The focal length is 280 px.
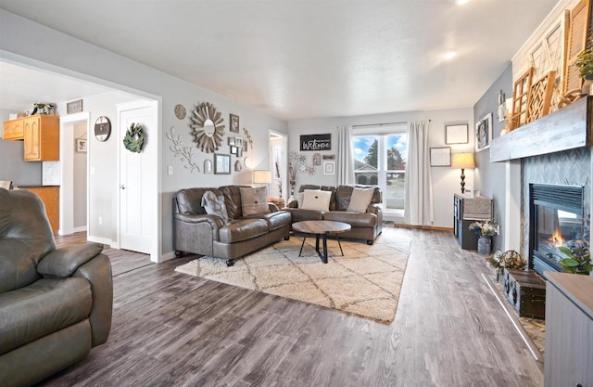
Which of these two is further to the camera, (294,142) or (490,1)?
(294,142)

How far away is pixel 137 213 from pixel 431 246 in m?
4.59

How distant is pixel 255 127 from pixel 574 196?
16.6ft

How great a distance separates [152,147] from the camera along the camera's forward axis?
387 cm

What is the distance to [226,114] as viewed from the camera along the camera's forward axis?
4996 mm

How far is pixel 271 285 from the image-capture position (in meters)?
2.88

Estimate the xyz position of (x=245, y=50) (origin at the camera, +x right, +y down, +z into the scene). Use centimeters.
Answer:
(-57, -158, 307)

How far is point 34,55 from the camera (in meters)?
2.46

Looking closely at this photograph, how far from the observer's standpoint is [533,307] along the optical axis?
2.17m

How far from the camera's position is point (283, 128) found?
282 inches

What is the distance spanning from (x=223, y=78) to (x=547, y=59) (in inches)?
142

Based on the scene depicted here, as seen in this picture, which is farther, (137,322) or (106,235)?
(106,235)

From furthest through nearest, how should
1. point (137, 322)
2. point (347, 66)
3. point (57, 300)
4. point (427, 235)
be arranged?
point (427, 235) → point (347, 66) → point (137, 322) → point (57, 300)

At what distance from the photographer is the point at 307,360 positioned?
1715mm

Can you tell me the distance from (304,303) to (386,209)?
15.1 feet

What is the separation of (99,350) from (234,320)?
2.91ft

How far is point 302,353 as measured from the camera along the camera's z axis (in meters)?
1.79

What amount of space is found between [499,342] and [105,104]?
567cm

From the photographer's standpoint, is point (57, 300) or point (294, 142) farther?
point (294, 142)

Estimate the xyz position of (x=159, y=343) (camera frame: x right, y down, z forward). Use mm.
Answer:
(-931, 1023, 1892)

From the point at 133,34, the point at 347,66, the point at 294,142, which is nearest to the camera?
the point at 133,34

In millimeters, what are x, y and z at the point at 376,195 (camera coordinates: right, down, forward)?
(1503, 35, 5207)

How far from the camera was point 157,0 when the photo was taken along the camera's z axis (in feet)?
7.13
